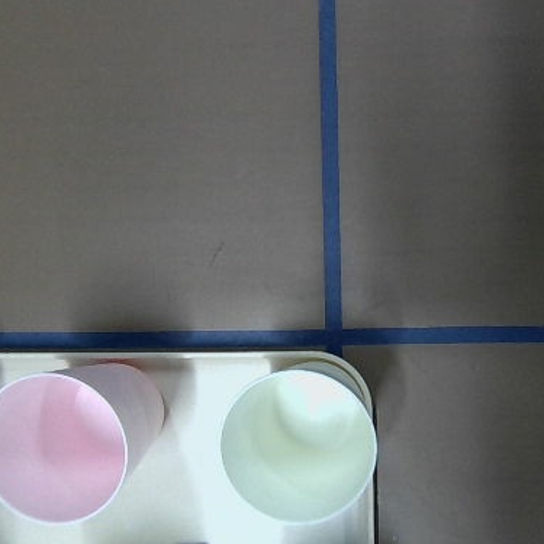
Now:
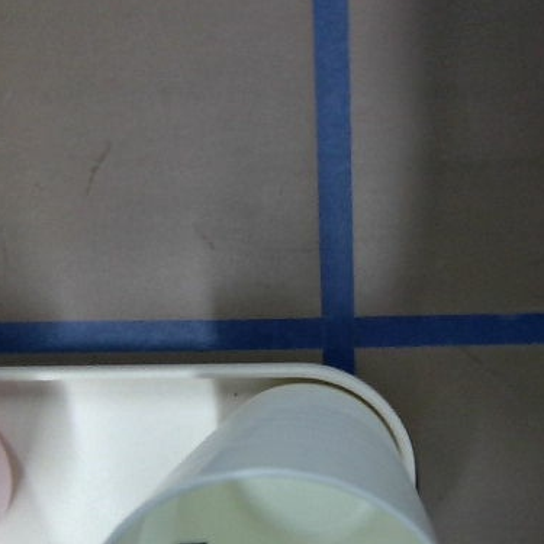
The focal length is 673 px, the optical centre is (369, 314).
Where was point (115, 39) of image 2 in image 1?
[228, 194]
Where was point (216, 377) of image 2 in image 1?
[271, 358]
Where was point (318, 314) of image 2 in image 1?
[323, 327]
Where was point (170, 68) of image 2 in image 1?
[254, 207]
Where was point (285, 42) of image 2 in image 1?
[308, 195]
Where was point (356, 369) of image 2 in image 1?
[343, 356]
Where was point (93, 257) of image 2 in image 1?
[212, 298]
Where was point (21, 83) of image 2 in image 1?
[182, 214]
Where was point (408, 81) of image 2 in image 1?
[368, 213]
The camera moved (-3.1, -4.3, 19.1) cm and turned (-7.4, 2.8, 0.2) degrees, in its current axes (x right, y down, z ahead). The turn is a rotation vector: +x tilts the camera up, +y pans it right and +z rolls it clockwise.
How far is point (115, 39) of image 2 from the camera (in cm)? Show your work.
Same point in image 1: (228, 194)
Lens distortion: small
With the camera's turn undone = (228, 194) rotated by (7.4, -2.8, -0.2) degrees = (187, 100)
Parallax in x = 187 − 115 = 72 px
Pixels from centre = 187 − 369 = -182 px
Depth = (focal length × move right − pixels from centre × move ahead) / parallax = (673 × (-3.1) − (-182) × 19.1) / 72 = (-2086.3 − (-3476.2)) / 72 = 1389.9 / 72 = 19.3 cm
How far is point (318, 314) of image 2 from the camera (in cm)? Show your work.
Same point in image 1: (323, 327)
Lens distortion: small
With the camera's turn undone = (323, 327) rotated by (7.4, -2.8, -0.2) degrees = (289, 240)
Parallax in y = 240 − 314 = -74 px
Pixels from centre = 240 − 314 = -74 px
Depth = (focal length × move down − pixels from centre × move ahead) / parallax = (673 × (-4.3) − (-74) × 19.1) / (-74) = (-2893.9 − (-1413.4)) / (-74) = -1480.5 / (-74) = 20.0 cm
